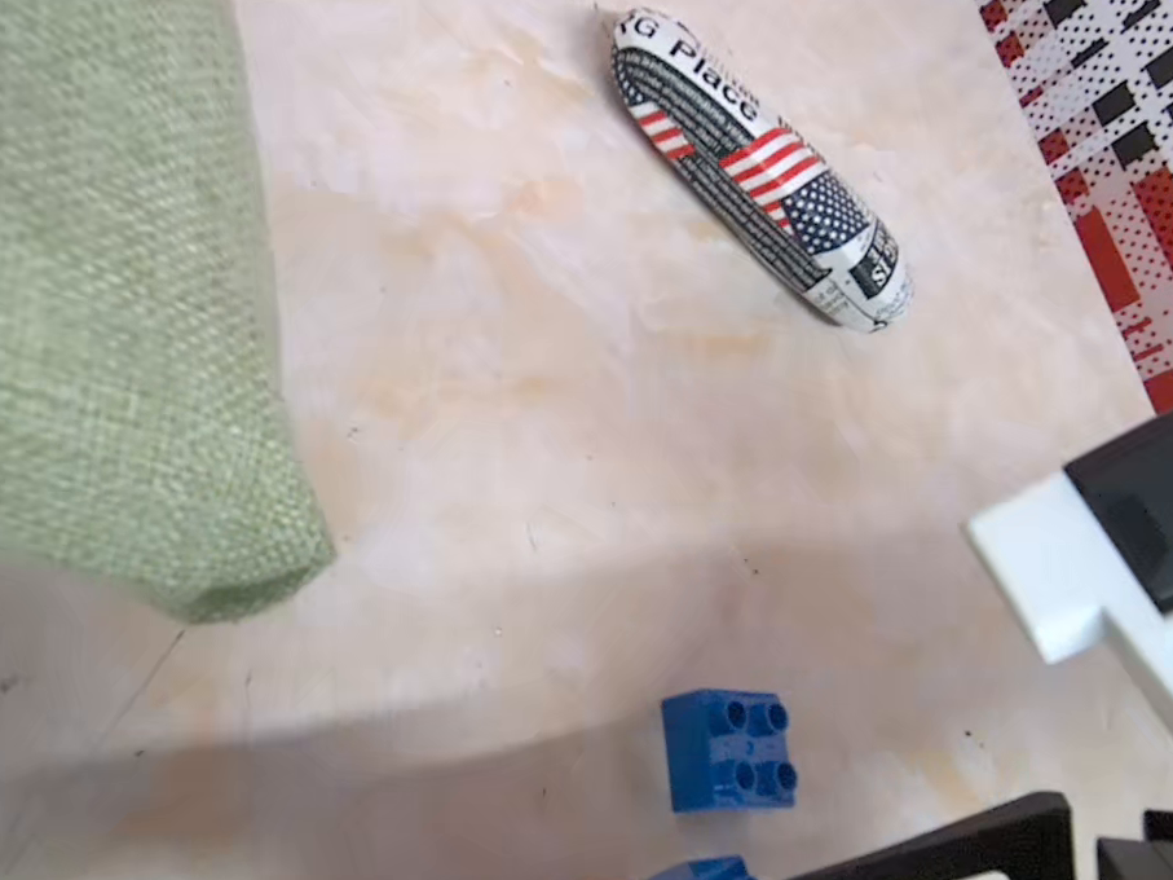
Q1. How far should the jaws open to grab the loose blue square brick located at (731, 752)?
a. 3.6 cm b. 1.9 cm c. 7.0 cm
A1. a

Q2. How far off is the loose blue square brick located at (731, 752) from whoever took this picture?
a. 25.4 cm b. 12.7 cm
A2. a

